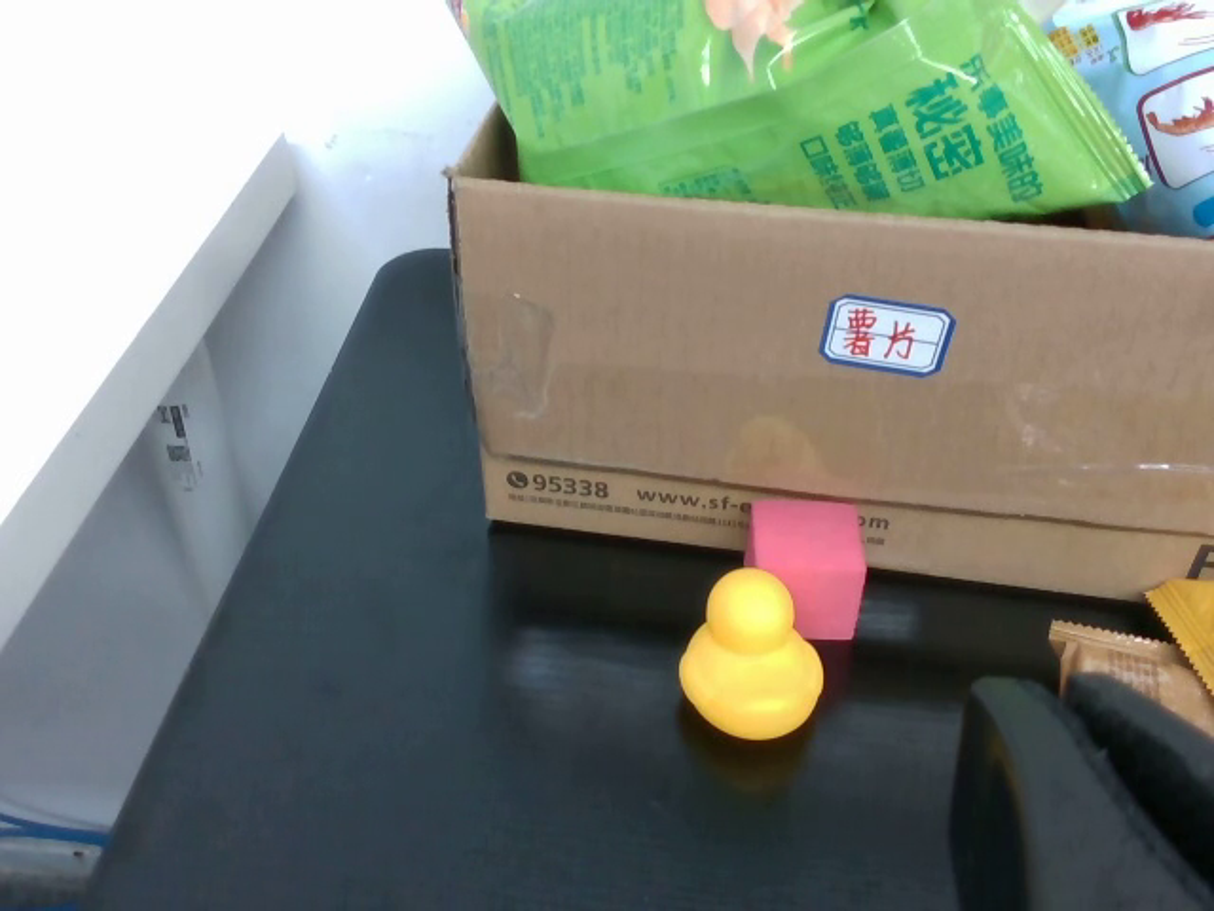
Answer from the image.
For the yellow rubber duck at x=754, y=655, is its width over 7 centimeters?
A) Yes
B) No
B
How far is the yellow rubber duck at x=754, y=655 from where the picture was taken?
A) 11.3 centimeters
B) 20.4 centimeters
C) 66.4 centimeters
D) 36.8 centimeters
D
